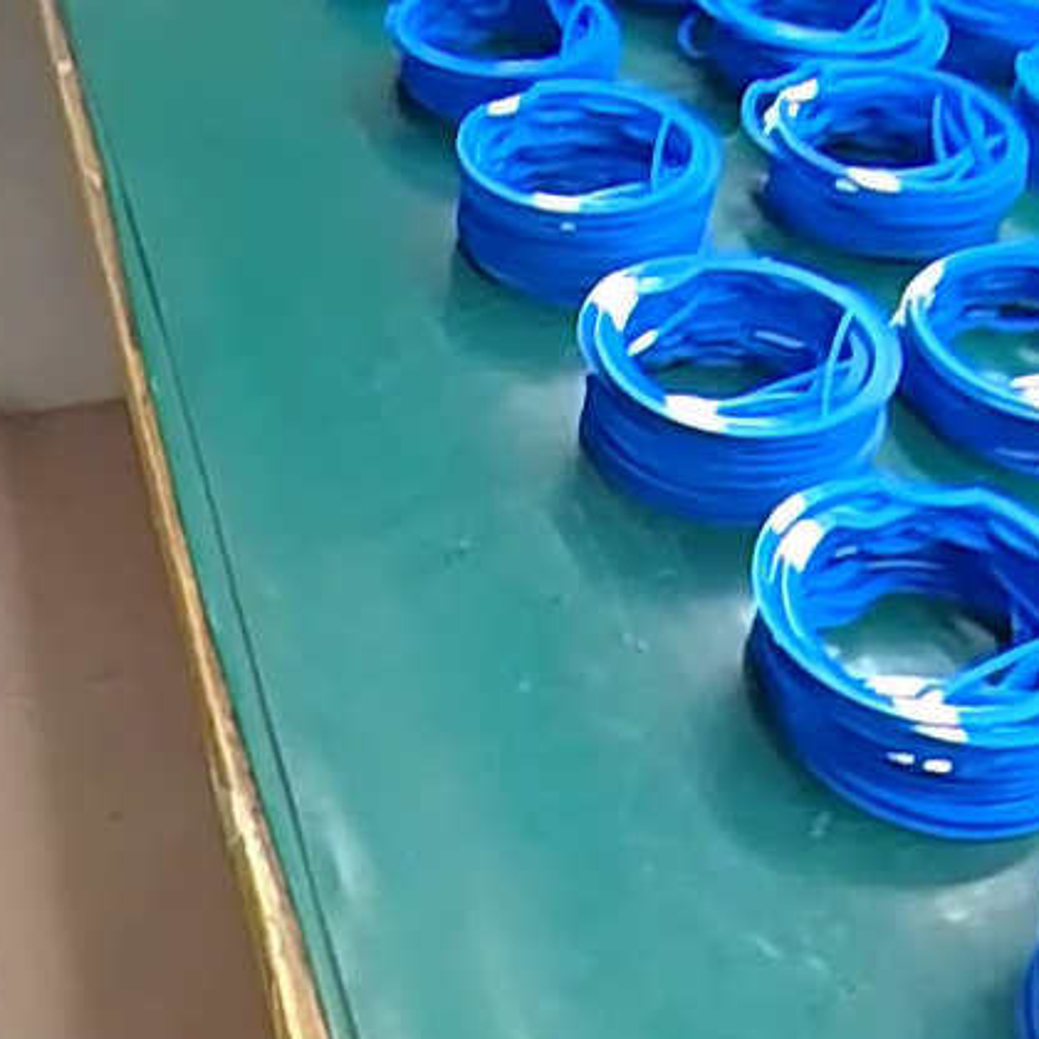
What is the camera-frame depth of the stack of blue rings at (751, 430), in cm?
47.7
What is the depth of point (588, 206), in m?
0.53
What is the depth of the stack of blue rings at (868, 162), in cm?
57.0
